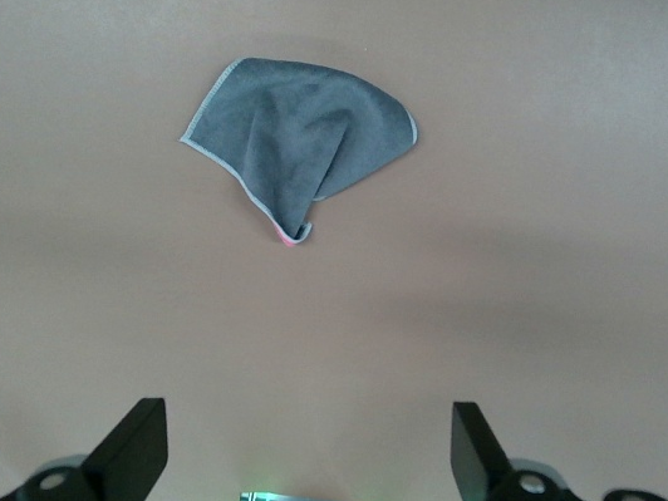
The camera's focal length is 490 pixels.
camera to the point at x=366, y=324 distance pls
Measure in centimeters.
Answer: 61.7 centimeters
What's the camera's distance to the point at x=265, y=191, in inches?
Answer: 21.8 inches
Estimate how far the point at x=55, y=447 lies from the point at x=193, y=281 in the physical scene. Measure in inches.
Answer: 12.7 inches
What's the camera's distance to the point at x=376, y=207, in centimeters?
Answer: 57.1 centimeters
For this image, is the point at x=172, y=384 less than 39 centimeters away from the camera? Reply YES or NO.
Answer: NO
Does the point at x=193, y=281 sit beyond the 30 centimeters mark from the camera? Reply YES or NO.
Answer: YES
